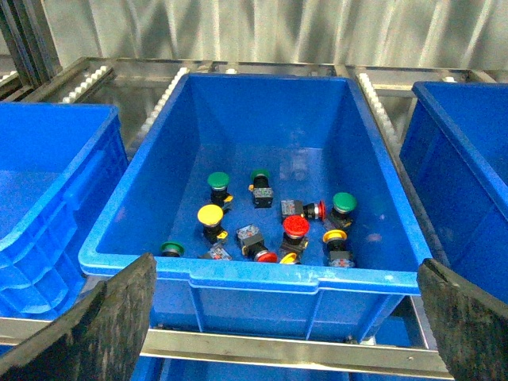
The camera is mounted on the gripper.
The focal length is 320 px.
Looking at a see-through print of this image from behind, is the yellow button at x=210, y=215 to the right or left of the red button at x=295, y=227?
Right.

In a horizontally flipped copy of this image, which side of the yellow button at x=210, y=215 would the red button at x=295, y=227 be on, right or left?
Left.

